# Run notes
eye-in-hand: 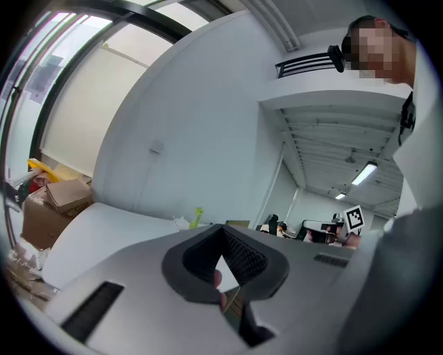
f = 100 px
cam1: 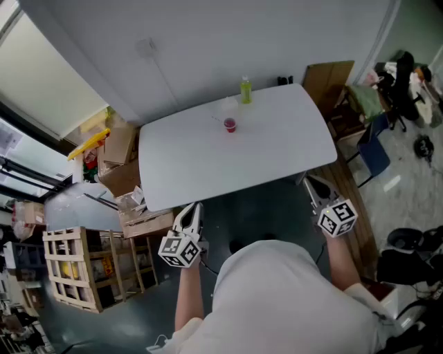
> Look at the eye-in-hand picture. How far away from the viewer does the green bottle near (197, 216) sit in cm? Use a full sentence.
The green bottle near (197, 216) lies at roughly 75.4 cm from the camera.
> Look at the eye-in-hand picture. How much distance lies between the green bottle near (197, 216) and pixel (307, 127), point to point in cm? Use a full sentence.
The distance of the green bottle near (197, 216) from pixel (307, 127) is about 238.9 cm.
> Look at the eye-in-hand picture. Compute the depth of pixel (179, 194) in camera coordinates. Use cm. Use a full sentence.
Pixel (179, 194) lies at roughly 86.4 cm from the camera.
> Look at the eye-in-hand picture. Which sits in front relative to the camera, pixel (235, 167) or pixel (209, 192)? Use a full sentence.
Depth-wise, of pixel (235, 167) and pixel (209, 192), the nearer is pixel (209, 192).
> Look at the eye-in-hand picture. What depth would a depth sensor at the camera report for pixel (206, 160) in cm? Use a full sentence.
Measured from the camera, pixel (206, 160) is 96.2 cm away.
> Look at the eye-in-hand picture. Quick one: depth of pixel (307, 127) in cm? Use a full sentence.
Pixel (307, 127) lies at roughly 158.8 cm from the camera.
